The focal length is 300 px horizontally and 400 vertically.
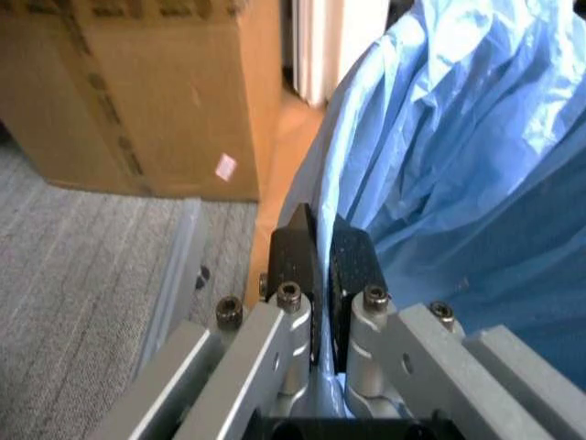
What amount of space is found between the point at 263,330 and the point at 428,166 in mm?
170

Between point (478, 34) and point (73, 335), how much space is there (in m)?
0.645

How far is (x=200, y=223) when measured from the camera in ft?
1.757

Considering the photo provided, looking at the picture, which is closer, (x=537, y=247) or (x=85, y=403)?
(x=537, y=247)

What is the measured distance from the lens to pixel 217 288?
22.00 inches

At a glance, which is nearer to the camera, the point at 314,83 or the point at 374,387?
the point at 374,387

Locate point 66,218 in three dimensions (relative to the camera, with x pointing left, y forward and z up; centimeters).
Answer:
(49.9, 65.8, 0.4)

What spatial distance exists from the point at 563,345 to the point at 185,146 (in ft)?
1.884

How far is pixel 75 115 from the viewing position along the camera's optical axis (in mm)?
564

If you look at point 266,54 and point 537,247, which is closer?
point 537,247

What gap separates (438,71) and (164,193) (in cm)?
62.8

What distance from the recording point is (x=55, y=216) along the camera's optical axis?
663 millimetres

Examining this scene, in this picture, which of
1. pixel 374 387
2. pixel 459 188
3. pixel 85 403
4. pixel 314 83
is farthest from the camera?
pixel 314 83

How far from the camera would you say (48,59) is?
0.496 meters

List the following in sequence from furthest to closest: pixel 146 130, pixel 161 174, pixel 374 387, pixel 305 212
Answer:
1. pixel 161 174
2. pixel 146 130
3. pixel 305 212
4. pixel 374 387

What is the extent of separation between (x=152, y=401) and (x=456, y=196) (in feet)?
0.706

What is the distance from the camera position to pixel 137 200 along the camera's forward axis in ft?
2.234

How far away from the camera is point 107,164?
630 millimetres

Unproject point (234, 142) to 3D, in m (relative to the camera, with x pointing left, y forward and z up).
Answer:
(0.106, 0.570, 0.113)

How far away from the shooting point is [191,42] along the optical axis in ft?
1.522

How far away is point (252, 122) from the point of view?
54.8 cm

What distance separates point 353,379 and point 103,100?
1.976 feet

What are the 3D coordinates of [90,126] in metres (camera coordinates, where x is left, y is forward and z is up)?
(0.389, 0.573, 0.139)
